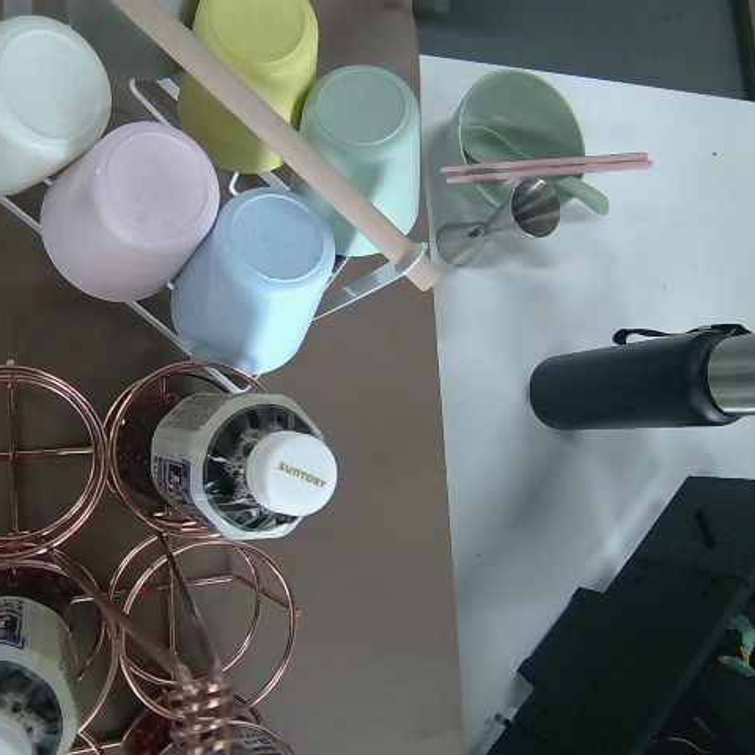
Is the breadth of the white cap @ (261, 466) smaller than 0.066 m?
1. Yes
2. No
1

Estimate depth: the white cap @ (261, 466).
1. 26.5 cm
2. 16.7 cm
1

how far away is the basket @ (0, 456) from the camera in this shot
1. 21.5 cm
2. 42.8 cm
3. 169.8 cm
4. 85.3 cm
2

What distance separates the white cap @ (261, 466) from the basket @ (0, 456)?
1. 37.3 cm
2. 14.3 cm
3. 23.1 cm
3

